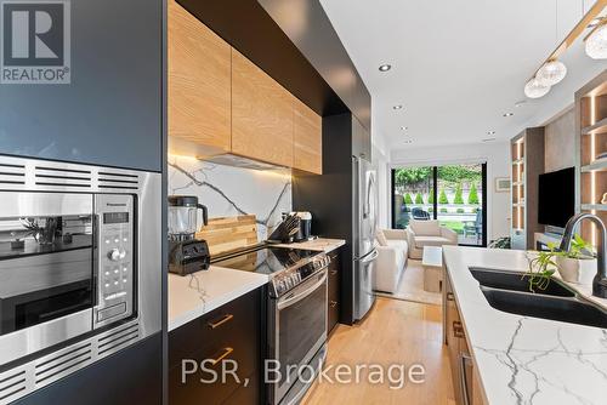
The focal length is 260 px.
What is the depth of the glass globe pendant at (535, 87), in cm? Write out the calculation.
Opposite edges: (526, 83), (546, 94)
Actual size ≈ 17.6 cm
Size in the image = sqrt((546 - 526)^2 + (94 - 83)^2) = 23 px
Depth = focal length * actual size / size in the image = 260 * 17.6 / 23 = 199.0 cm
